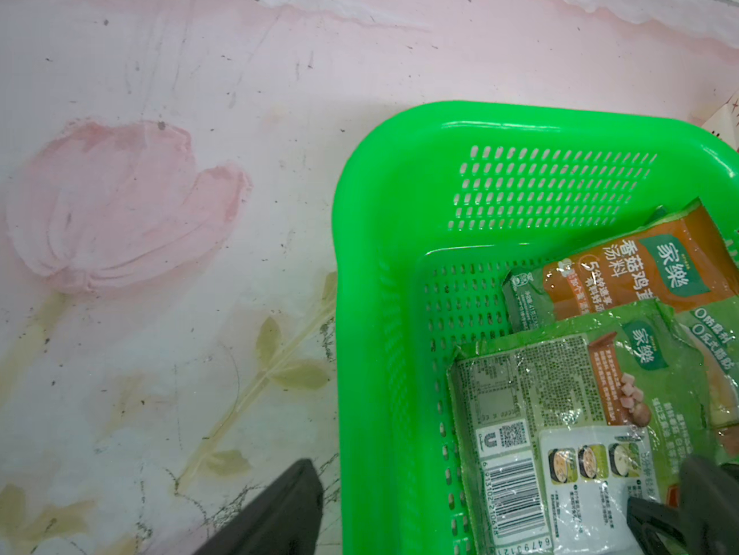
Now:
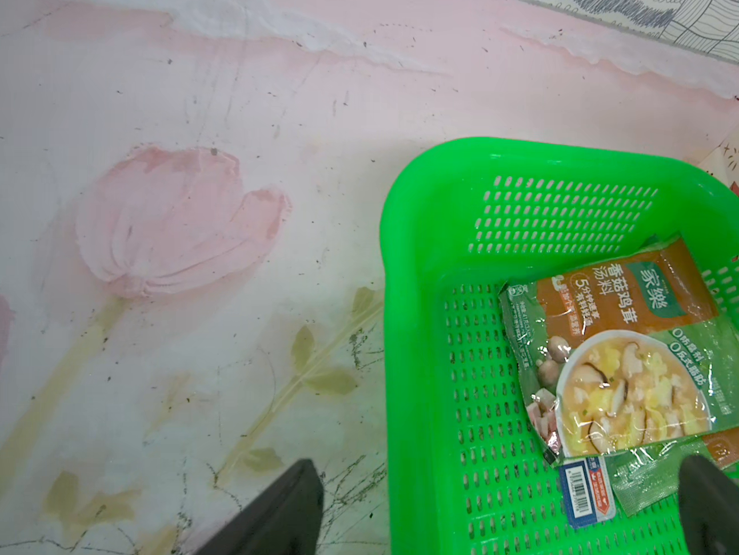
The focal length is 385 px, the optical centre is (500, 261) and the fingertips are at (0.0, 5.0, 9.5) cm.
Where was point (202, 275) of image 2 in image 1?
[153, 265]
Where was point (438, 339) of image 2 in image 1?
[416, 325]
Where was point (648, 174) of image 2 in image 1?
[645, 139]
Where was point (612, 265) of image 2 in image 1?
[625, 242]
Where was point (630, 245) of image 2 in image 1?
[632, 217]
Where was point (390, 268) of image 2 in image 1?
[342, 254]
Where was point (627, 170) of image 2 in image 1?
[620, 134]
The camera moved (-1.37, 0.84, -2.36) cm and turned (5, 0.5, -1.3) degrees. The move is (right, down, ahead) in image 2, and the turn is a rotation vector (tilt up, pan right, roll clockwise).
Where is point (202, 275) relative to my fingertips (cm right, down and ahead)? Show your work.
Same point in image 1: (153, 265)
Lens distortion: small
With the camera's turn undone = (153, 265) rotated by (-5, -0.5, 1.3) degrees = (145, 291)
Shift in x = 145 - 202 = -57 px
Pixels from centre = 145 - 500 = -355 px
Depth = (focal length × move right - pixels from centre × move ahead) / shift = (385 × (-1.37) - (-355) × (-2.36)) / (-57) = (-527.45 - 837.8) / (-57) = -1365.25 / (-57) = 24.0 cm
Right of the camera = (x - centre x) × depth / focal length = (202 - 500) × 24.0 / 385 = -18.6 cm
Down from the camera = (y - centre y) × depth / focal length = (275 - 261) × 24.0 / 385 = 0.9 cm
Offset = (right, down, depth) - fingertips = (-18.6, 0.9, 24.0) - (0.0, 5.0, 9.5) = (-18.6, -4.1, 14.5) cm
Between the fingers? no
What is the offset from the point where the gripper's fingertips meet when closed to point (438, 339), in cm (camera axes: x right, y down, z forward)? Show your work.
Same point in image 1: (416, 325)
Lens distortion: small
With the camera's turn undone = (416, 325) rotated by (-5, -0.5, 1.3) degrees = (409, 358)
Shift in x = 409 - 438 = -29 px
Pixels from centre = 409 - 500 = -91 px
Depth = (focal length × move right - pixels from centre × move ahead) / shift = (385 × (-1.37) - (-91) × (-2.36)) / (-29) = (-527.45 - 214.76) / (-29) = -742.21 / (-29) = 25.6 cm
Right of the camera ≈ -4.1 cm
Down from the camera ≈ 4.8 cm
Offset = (right, down, depth) - fingertips = (-4.1, 4.8, 25.6) - (0.0, 5.0, 9.5) = (-4.1, -0.2, 16.1) cm
Between the fingers? no
